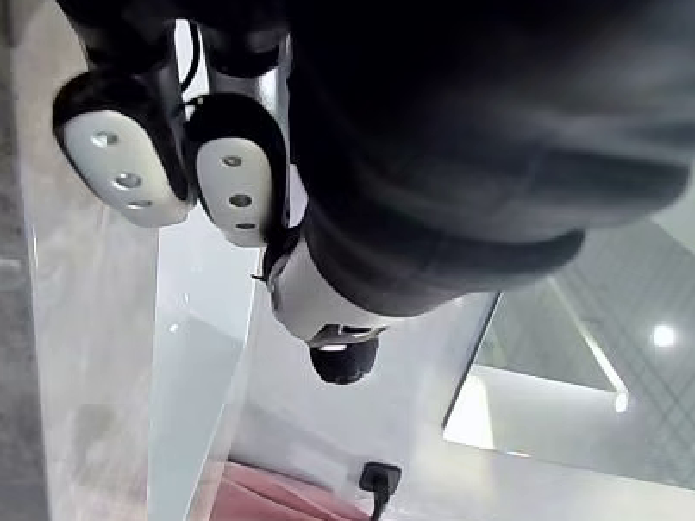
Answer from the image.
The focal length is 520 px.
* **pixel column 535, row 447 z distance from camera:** 32.3 in
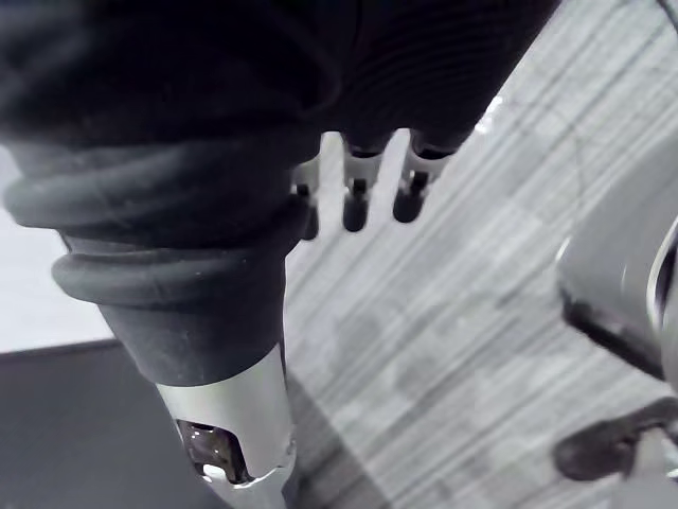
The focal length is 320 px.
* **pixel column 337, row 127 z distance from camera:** 3.4 in
